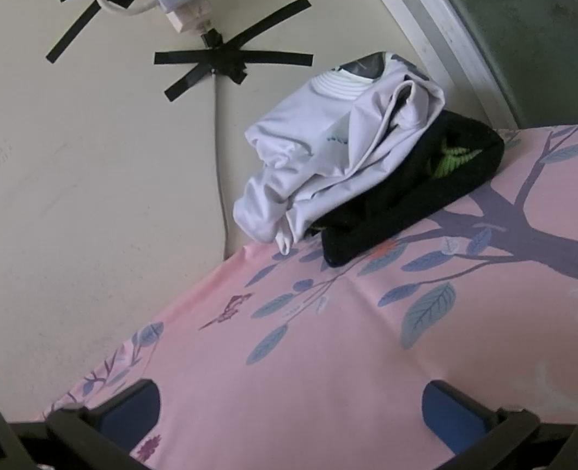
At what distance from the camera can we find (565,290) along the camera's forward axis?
152 millimetres

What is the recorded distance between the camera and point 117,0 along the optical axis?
45.2 cm

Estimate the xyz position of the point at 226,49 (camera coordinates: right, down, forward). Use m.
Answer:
(-0.080, -0.246, 0.495)

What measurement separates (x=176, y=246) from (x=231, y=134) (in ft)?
0.531

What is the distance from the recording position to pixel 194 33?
0.484 meters

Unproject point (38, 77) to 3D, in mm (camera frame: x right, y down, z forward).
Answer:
(-335, -226, 449)

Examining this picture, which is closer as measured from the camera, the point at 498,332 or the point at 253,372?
the point at 498,332

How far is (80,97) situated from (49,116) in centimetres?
5.0

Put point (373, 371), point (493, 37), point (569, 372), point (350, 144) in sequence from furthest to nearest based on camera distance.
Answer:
point (493, 37) > point (350, 144) > point (373, 371) > point (569, 372)

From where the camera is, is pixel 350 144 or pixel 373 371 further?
pixel 350 144

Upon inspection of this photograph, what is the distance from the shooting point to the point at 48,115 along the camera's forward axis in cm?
46.1

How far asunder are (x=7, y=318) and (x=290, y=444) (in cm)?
51.5

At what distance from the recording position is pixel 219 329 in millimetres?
385

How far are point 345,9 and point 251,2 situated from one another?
0.130 meters

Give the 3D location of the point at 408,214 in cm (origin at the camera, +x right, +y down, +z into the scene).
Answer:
(9.4, -1.7, 31.0)

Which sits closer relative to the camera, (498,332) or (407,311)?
(498,332)

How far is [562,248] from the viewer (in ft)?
0.578

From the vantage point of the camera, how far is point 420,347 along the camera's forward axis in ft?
0.601

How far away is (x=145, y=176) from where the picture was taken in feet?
1.645

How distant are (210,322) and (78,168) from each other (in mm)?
273

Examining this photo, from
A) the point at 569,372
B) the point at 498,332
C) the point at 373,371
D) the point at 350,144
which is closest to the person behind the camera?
the point at 569,372

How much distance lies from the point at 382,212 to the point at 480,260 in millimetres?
114

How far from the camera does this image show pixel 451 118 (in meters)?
0.292
